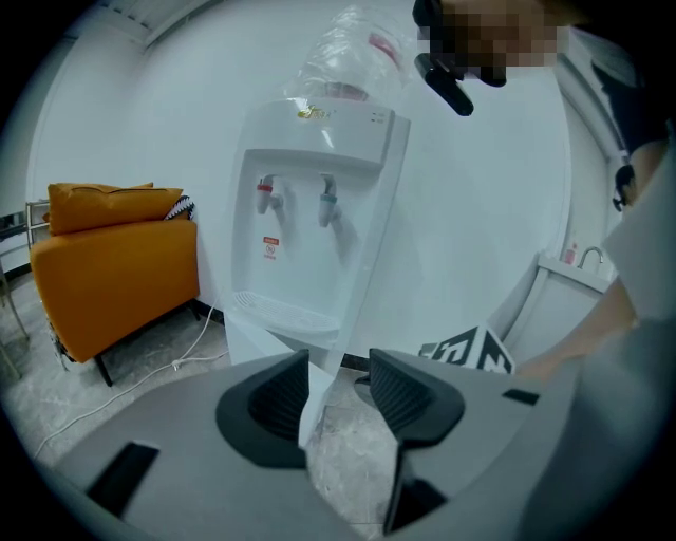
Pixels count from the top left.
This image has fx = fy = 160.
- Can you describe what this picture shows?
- A gripper is in front of a white water dispenser with a large clear bottle on top, with an orange sofa to the left and a sink to the right.
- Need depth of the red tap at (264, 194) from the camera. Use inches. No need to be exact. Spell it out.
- Nine inches.
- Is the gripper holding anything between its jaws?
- No, nothing
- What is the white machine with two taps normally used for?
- It is used to dispense drinking water.
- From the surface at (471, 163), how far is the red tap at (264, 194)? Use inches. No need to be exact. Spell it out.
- Twenty-six inches.
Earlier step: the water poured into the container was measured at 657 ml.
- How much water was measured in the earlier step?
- 657 ml
